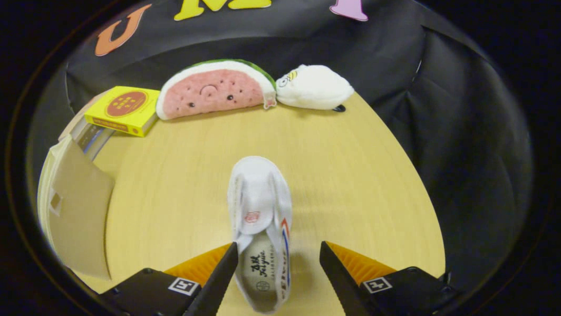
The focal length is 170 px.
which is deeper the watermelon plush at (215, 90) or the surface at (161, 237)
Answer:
The watermelon plush at (215, 90).
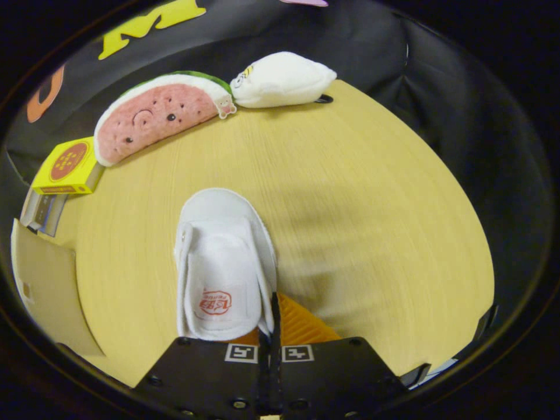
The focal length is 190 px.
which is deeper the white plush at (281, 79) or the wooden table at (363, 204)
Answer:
The white plush.
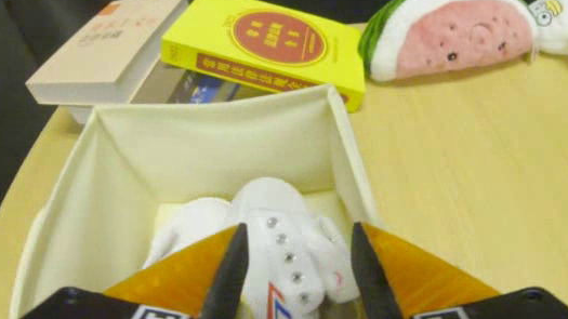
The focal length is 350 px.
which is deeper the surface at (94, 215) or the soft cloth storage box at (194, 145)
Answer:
The soft cloth storage box at (194, 145).
